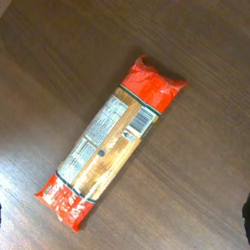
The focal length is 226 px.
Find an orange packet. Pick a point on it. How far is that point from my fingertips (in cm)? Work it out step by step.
Where the fingertips would meet: at (129, 205), depth ≈ 9.5 cm
Orange packet: at (110, 142), depth ≈ 35.8 cm
Ahead = object depth − fingertip depth = 35.8 − 9.5 = 26.3 cm
Right of the fingertips ≈ -3.3 cm
Down from the fingertips ≈ -0.8 cm
Total distance = √(ahead² + right² + down²) = √(26.3² + (-3.3)² + (-0.8)²) = 26.5 cm
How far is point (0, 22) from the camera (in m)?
0.427
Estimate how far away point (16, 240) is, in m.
0.413
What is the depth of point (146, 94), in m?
0.349
